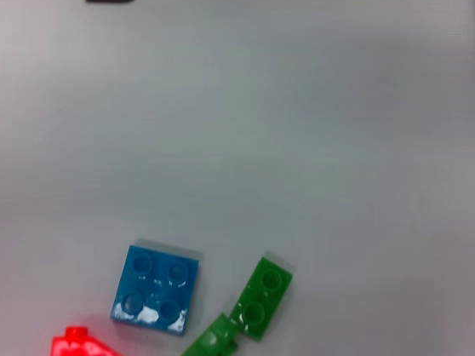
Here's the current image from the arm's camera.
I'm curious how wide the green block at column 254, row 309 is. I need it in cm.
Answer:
1.5 cm
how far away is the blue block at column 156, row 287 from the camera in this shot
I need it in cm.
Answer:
21.7 cm
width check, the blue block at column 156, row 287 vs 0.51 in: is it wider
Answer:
yes
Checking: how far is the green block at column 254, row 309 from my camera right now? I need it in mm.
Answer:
215 mm
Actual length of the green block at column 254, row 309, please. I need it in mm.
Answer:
31 mm
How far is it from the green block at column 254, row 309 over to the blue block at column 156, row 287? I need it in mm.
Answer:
42 mm
